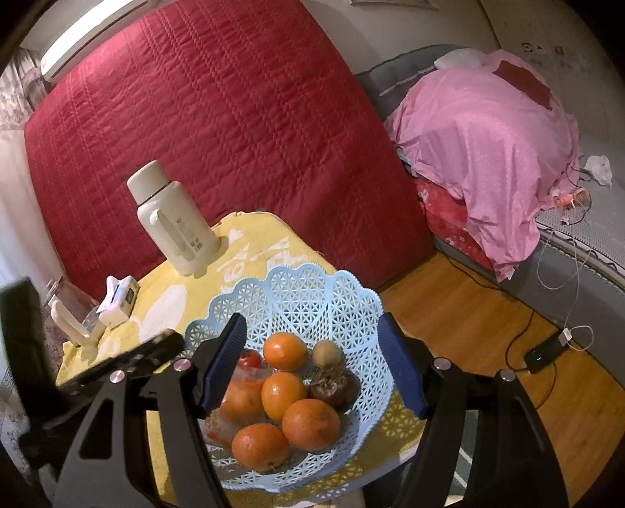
Measured in 3D, the distance from pixel (175, 314) to pixel (491, 275) is 117.2 centimetres.
The distance between the lens and pixel (491, 275) is 86.0 centimetres.
The picture puts pixel (203, 400) at a depth of 6.5 centimetres.
